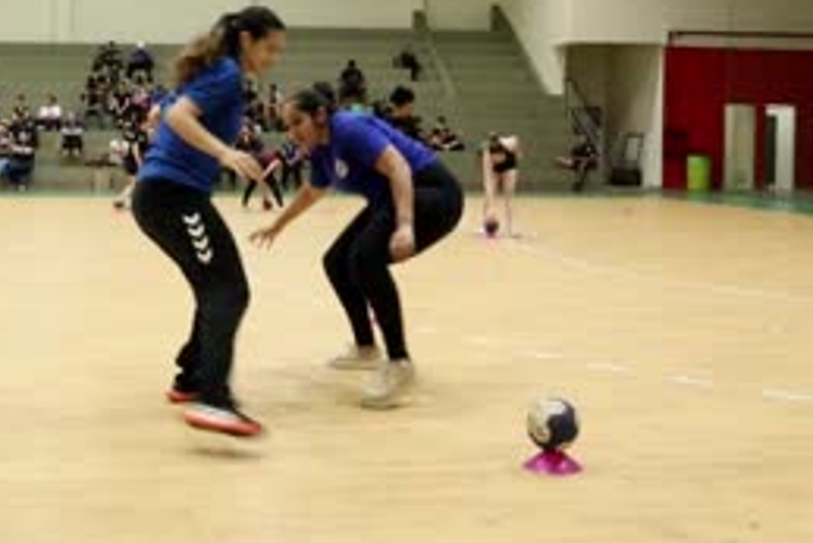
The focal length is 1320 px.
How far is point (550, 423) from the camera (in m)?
4.773
